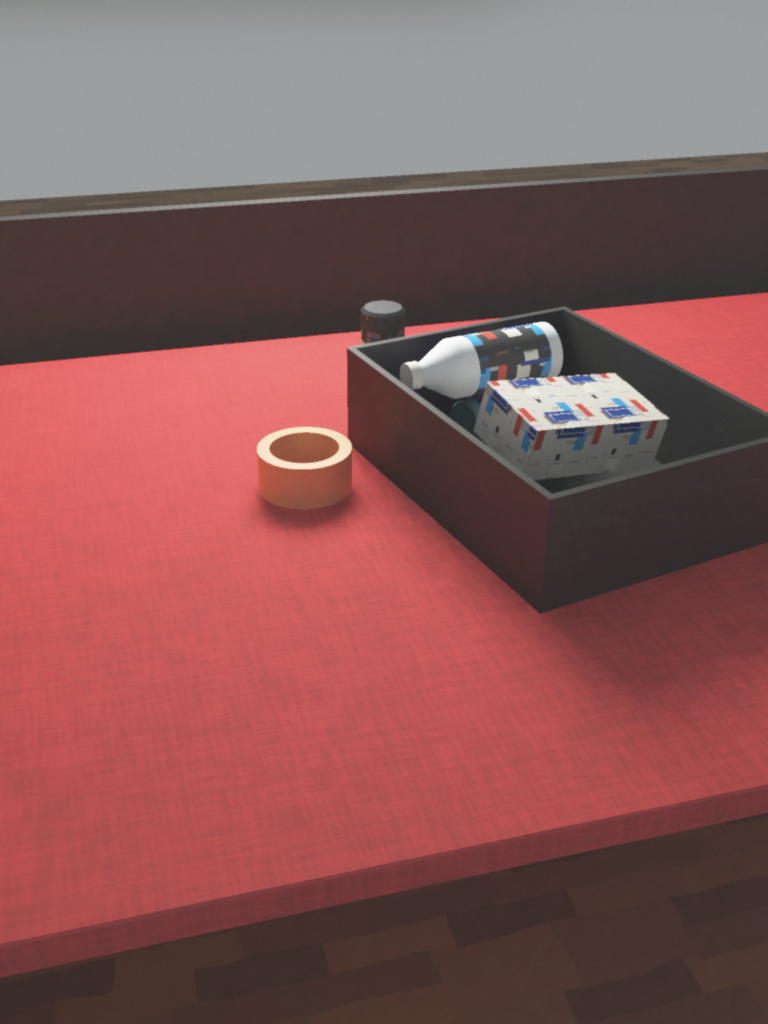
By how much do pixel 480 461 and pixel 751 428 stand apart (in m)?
0.297

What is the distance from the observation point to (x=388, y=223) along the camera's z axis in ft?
5.643

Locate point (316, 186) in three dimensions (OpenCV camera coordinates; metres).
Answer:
(-0.321, -1.548, 5.612)

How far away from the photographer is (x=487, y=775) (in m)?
0.897

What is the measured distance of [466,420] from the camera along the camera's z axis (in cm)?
132.0

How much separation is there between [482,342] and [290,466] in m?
0.254

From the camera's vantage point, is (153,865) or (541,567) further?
(541,567)

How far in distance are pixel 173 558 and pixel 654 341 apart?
83.9 centimetres

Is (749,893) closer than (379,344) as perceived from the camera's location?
No

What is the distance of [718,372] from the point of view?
158.6 centimetres

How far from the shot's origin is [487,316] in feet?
6.025

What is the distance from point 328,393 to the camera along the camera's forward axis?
151.7cm

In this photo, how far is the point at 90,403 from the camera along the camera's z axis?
4.875 ft

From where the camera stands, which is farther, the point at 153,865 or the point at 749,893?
the point at 749,893

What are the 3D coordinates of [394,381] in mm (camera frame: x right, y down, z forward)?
(11, -138, 1250)

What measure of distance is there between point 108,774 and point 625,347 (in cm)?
77.4

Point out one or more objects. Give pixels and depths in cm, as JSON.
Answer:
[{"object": "bottle", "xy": [486, 360], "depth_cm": 128.4}]

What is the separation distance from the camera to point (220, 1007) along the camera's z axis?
1.654 metres
